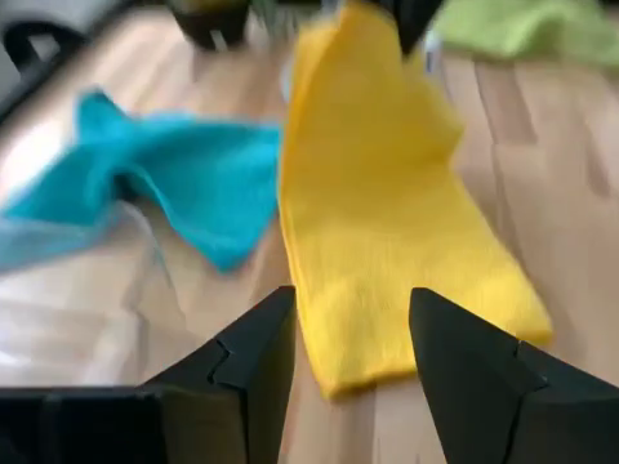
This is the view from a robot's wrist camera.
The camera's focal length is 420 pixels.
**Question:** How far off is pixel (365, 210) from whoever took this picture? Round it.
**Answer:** approx. 32 centimeters

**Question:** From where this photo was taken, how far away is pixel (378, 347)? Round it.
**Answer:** approx. 26 centimeters

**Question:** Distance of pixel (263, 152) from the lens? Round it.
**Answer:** approx. 38 centimeters

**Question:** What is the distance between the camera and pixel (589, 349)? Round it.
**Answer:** approx. 25 centimeters

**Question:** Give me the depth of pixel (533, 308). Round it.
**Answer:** approx. 26 centimeters

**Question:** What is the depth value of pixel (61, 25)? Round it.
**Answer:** approx. 56 centimeters

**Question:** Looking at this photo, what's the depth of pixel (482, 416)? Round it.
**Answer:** approx. 7 centimeters

